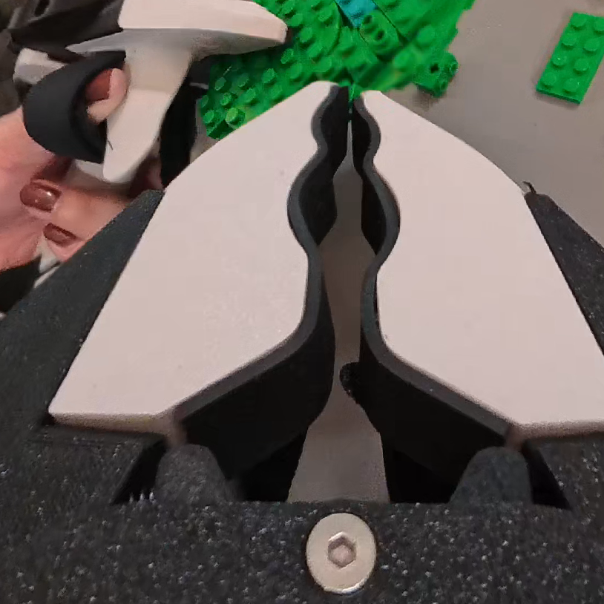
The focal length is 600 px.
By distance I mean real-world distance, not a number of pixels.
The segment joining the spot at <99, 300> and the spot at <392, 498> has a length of 0.147 m.
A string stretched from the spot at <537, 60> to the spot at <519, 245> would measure 0.147 m.
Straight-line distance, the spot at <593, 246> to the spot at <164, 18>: 0.137 m.
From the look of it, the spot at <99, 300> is 0.081 m from the camera.
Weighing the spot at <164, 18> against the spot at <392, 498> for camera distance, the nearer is the spot at <164, 18>.
